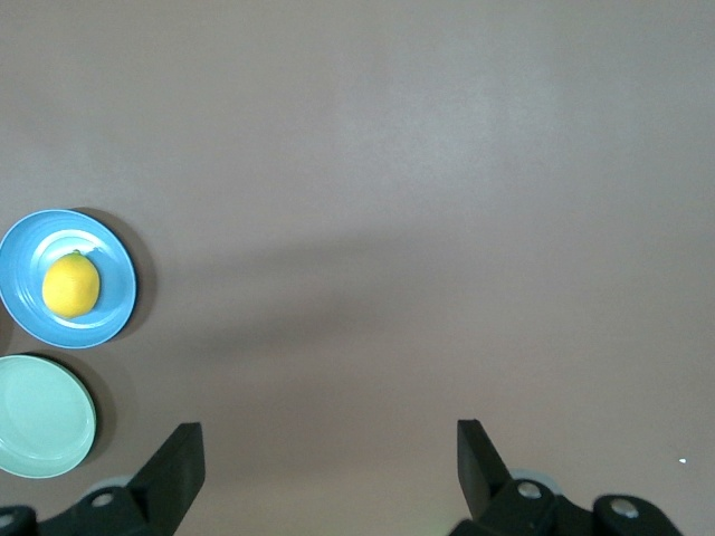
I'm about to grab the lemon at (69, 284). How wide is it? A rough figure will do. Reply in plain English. Around 8 cm across.
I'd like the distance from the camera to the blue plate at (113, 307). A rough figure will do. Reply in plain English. It's roughly 61 cm from the lens.
